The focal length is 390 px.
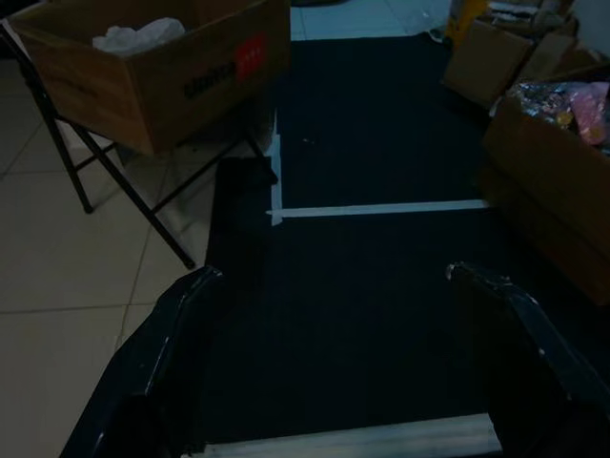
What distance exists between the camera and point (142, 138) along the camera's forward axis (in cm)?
69.2

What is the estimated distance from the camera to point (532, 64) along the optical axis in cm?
125.0

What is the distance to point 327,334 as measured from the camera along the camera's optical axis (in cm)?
88.9

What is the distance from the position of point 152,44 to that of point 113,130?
0.662 feet

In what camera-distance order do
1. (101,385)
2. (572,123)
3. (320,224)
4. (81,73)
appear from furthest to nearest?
(320,224)
(572,123)
(81,73)
(101,385)

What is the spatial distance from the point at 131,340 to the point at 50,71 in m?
0.834

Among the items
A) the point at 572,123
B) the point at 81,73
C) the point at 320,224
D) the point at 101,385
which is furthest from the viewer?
the point at 320,224

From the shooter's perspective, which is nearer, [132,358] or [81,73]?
[132,358]

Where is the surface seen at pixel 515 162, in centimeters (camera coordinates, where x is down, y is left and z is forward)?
(-16.2, -52.5, 99.6)

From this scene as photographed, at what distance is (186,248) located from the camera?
1080 millimetres

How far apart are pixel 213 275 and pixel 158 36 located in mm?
855

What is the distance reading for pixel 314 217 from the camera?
1.150 meters

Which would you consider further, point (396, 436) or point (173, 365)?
point (396, 436)

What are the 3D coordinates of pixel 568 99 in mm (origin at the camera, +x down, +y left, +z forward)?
(-278, -571, 862)

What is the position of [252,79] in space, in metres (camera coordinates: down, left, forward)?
(-0.322, 0.126, 0.861)

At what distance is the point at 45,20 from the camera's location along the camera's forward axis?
749 millimetres

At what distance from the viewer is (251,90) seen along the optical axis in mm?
875

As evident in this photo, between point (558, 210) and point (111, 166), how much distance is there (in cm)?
104.6

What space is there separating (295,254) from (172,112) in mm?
494

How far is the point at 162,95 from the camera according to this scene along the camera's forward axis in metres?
0.670

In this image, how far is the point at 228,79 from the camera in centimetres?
79.7

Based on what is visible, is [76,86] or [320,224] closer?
[76,86]

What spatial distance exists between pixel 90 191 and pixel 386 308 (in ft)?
3.247
